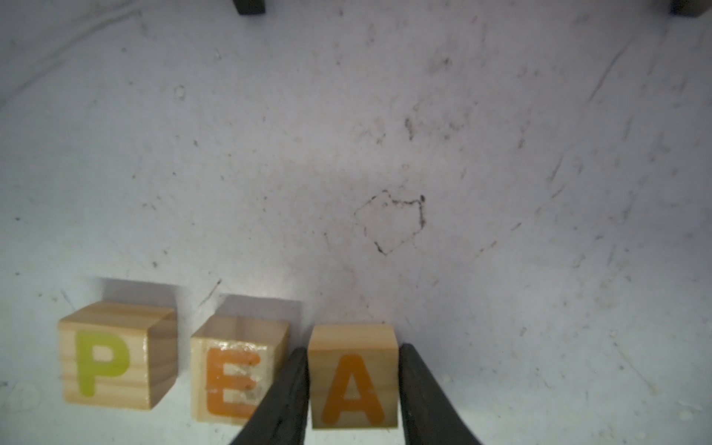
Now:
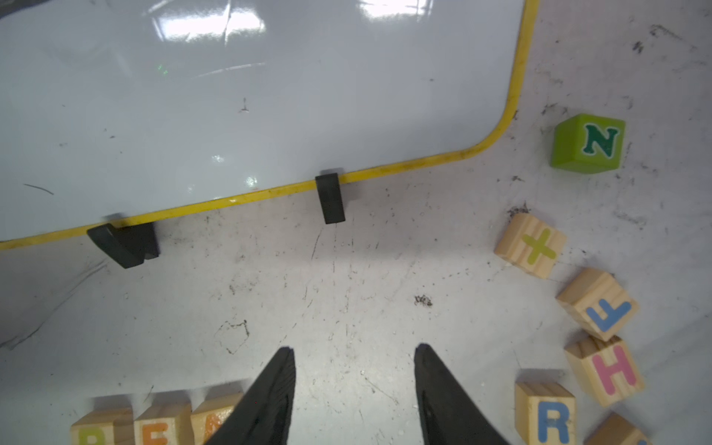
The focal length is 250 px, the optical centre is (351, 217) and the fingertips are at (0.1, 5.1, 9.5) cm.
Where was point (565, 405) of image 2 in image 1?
out of view
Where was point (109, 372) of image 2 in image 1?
[134, 238]
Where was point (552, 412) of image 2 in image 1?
out of view
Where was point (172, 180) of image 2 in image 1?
out of view
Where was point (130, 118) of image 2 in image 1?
out of view
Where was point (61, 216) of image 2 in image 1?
out of view
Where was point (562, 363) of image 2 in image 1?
out of view
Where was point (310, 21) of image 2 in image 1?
out of view
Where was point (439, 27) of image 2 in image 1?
out of view
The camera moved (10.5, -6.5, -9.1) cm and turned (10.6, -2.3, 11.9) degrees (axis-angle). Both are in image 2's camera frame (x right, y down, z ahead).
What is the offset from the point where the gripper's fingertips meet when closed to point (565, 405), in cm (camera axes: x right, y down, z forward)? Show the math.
In image 1: out of view, so can't triangulate
Estimated depth ≈ 15.6 cm
Right of the camera ≈ 13.4 cm
Down from the camera ≈ 11.0 cm
Offset = (right, down, depth) - fingertips = (13.4, 11.0, 15.6) - (0.1, 5.1, 9.5) = (13.3, 5.9, 6.1) cm
Would closing now pinch that exact spot? no
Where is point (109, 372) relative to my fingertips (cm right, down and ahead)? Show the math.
In image 1: (134, 238)
Lens distortion: small
With the camera's turn undone = (134, 238) rotated by (-10.6, 2.3, -11.9) degrees = (155, 329)
Parallax in x = 155 - 109 = 46 px
Pixels from centre = 155 - 351 = -196 px
Depth = (focal length · move right - pixels from centre · move ahead) / parallax = (250 · 10.5 - (-196) · (-9.1)) / 46 = (2625 - 1783.6) / 46 = 841.4 / 46 = 18.3 cm
Right of the camera ≈ -17.8 cm
Down from the camera ≈ 10.7 cm
Offset = (right, down, depth) - fingertips = (-17.8, 10.7, 18.3) - (0.1, 5.1, 9.5) = (-17.9, 5.6, 8.8) cm
Would closing now pinch that exact spot? no
